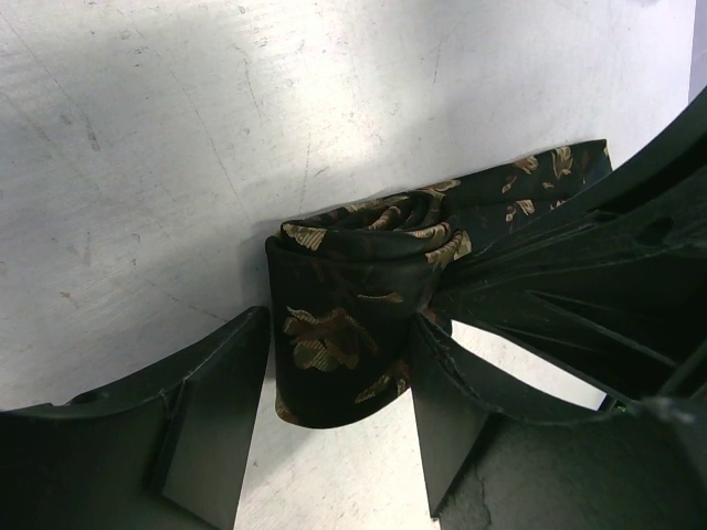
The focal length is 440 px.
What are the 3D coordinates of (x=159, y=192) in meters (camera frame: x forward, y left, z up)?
(0.123, 0.055, 0.022)

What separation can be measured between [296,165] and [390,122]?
5.1cm

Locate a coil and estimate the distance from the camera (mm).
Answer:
(354,299), 128 mm

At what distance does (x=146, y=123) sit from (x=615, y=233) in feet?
0.432

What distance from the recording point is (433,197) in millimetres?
182

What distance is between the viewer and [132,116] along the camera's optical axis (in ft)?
0.378

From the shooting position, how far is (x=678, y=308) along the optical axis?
128mm

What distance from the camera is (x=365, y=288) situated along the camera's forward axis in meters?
0.127

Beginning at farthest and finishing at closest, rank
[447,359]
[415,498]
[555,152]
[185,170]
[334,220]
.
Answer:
[555,152] → [415,498] → [334,220] → [185,170] → [447,359]

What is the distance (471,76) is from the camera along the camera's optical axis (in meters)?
0.211

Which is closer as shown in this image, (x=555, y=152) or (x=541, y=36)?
(x=541, y=36)

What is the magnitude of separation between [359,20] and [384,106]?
0.033 m

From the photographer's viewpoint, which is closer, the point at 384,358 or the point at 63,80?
the point at 63,80

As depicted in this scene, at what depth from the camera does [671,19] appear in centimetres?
39.7

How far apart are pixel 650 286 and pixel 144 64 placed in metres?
0.156

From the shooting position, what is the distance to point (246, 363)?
0.403 feet

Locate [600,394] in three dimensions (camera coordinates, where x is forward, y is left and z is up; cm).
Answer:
(45.3, -26.2, -13.1)

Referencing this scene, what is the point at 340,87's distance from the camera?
16.0cm
